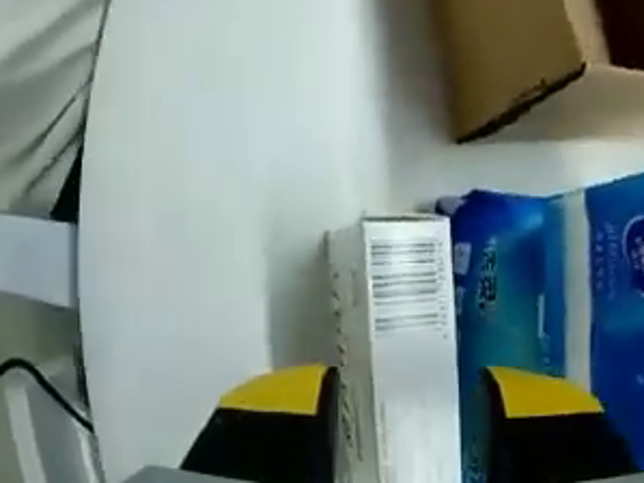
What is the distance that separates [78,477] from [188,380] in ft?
0.44

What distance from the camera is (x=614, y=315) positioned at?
10.0cm

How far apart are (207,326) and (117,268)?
1.71 inches

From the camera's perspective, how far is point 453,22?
0.19 m

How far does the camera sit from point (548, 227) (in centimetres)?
13.0

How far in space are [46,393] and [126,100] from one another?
0.536 feet

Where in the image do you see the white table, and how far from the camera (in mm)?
(250, 74), 186 mm

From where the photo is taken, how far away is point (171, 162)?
17.8 centimetres

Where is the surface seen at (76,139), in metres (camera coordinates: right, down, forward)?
(-0.158, -0.057, 0.252)

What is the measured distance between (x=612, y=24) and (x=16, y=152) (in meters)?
0.40

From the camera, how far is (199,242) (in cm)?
17.9

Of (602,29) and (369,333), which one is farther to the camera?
(602,29)

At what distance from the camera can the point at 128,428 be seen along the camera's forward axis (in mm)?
169

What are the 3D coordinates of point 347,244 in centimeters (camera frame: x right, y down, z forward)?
(0.9, 0.1, 15.5)

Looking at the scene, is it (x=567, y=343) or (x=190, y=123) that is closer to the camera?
(x=567, y=343)

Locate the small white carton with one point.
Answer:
(397, 376)

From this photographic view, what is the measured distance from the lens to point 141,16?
0.579ft

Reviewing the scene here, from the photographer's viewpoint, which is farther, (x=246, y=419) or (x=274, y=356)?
(x=274, y=356)

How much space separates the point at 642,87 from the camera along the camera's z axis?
0.13 metres

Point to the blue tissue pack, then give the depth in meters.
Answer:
[638,311], 0.092 meters
